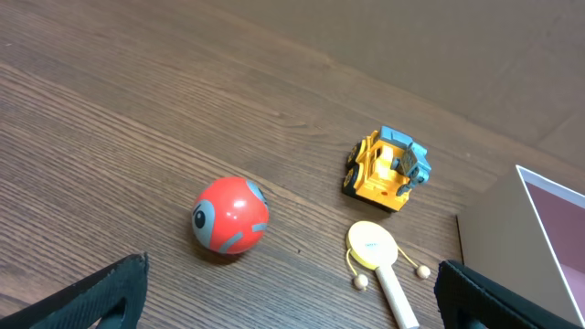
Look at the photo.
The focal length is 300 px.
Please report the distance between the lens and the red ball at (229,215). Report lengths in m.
I'd say 0.206 m.
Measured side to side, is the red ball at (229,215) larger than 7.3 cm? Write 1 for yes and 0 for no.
0
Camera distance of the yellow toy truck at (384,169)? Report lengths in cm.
Close to 29.2 cm.
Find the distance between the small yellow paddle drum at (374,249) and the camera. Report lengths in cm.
Estimated at 27.9 cm.
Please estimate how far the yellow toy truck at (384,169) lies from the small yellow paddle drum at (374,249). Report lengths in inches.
Somewhere around 3.0 in.
